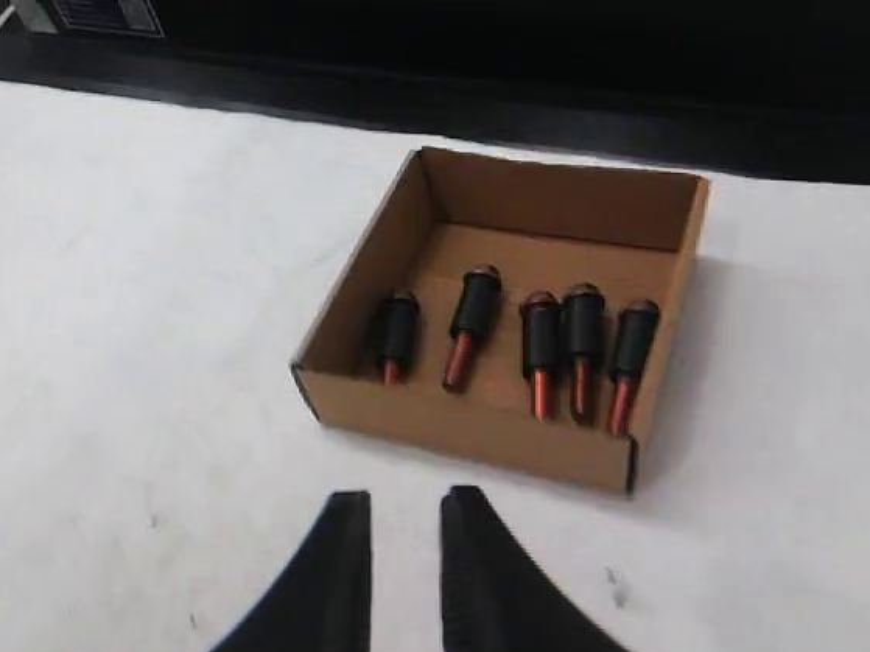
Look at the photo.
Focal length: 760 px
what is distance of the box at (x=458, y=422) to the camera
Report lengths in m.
0.320 meters
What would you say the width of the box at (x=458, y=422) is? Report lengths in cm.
15.3 centimeters
